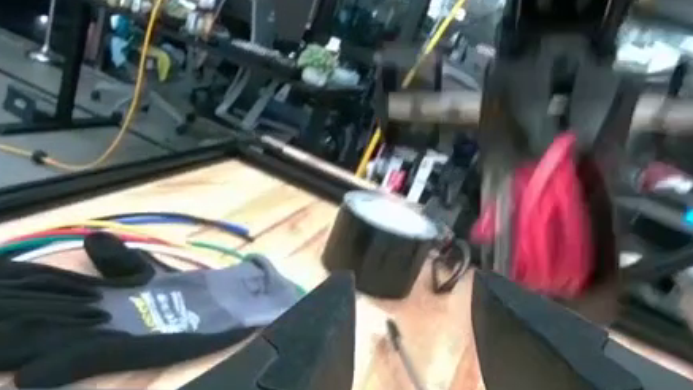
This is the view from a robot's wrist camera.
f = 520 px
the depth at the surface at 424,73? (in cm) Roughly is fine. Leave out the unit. 28
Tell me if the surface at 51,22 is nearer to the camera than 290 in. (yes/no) Yes
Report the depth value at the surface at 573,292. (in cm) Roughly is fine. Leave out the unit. 17
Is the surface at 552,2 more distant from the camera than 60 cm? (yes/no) No
